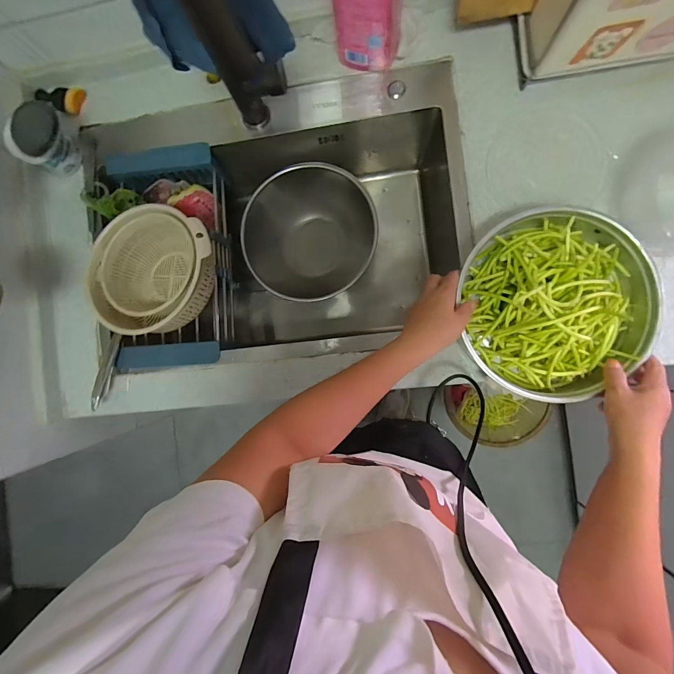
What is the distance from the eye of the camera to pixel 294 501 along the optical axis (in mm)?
247

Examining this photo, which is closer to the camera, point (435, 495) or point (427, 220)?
point (435, 495)

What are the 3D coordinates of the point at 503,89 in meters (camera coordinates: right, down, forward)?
(0.258, -0.385, 0.530)

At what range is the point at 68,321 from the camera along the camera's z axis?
1.993ft

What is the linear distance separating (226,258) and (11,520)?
178.5cm

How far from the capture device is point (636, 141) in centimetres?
51.6

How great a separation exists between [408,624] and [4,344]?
0.662 meters

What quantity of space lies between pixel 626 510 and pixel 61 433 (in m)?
0.809

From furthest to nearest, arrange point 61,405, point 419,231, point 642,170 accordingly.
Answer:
point 419,231 → point 61,405 → point 642,170

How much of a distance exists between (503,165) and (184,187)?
1.811ft

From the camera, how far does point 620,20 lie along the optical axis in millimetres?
412

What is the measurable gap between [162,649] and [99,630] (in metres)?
0.029

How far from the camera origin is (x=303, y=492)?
0.255 m

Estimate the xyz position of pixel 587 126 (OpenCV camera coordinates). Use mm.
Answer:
(383, -324, 529)

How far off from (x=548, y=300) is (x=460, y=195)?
0.212 m

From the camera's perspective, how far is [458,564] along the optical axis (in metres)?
0.244

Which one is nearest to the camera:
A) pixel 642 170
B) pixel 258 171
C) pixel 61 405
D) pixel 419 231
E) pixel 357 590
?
pixel 357 590

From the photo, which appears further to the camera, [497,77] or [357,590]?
[497,77]

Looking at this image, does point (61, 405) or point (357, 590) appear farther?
point (61, 405)

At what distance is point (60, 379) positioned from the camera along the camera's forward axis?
1.926ft

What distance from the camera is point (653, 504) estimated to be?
36.1 cm

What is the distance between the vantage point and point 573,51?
0.452 m

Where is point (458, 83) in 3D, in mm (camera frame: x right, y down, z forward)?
(192, -403, 540)
